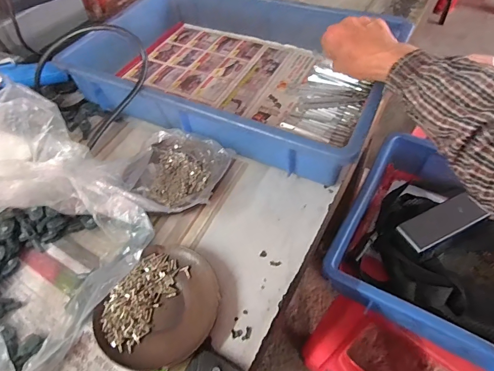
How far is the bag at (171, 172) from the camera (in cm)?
42.1
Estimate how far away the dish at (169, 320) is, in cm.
33.5
